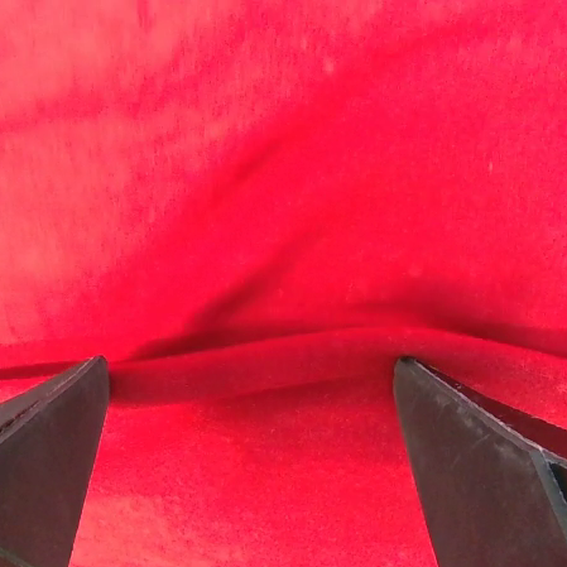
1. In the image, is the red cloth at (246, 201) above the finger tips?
yes
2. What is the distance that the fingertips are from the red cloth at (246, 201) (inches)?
2.0 in
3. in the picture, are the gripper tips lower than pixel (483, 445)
no
